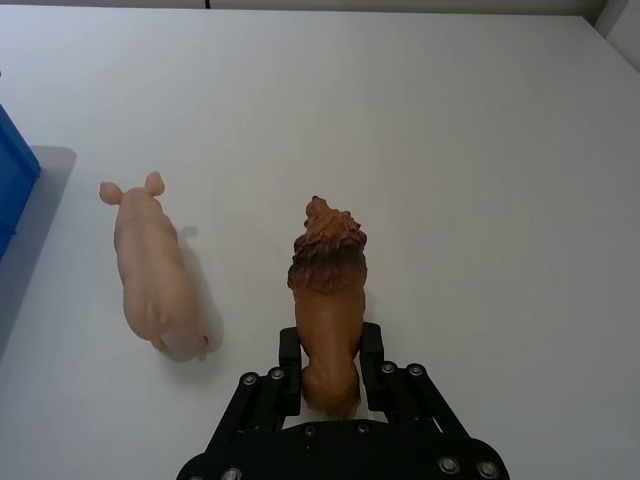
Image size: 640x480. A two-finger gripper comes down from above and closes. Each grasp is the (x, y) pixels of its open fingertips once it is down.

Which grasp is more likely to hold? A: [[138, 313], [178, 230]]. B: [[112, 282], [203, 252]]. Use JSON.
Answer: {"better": "B", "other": "too_narrow"}

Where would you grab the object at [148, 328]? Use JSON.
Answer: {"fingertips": [[107, 285], [208, 253]]}

